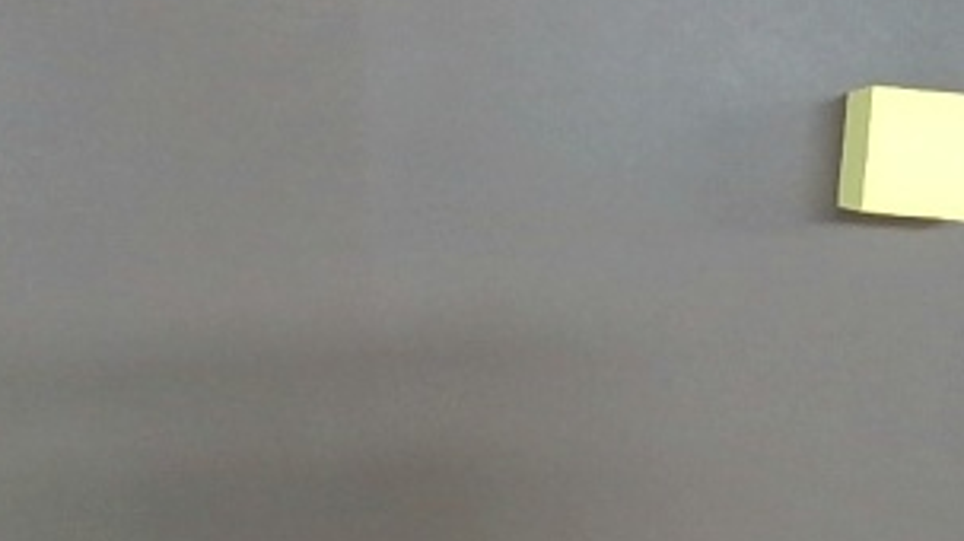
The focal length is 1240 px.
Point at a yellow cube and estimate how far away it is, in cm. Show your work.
Pixel: (914, 154)
Opposite edges: (911, 218), (922, 91)
Apparent span = √((922 − 911)² + (218 − 91)²) = 127 px
True span ≈ 6.2 cm
Distance = focal length × true span ÷ apparent span = 1240 × 6.2 ÷ 127 = 60.5 cm
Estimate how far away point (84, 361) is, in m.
0.683
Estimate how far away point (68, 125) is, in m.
0.683
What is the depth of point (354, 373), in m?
0.675
